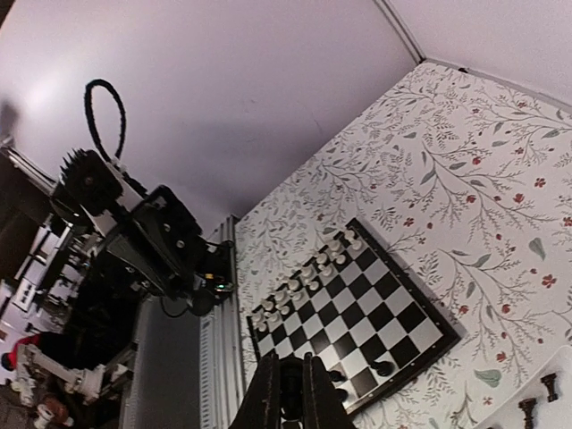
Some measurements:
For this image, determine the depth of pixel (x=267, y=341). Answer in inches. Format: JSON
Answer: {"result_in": 19.1}
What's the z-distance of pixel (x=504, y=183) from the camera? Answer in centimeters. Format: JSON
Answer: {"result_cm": 35.6}
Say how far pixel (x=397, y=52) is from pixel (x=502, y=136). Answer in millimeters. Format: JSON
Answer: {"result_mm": 467}
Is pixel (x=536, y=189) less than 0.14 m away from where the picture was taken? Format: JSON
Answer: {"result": false}
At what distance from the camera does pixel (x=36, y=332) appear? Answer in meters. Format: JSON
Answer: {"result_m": 2.341}
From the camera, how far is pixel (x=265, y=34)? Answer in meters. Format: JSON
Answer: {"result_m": 0.660}
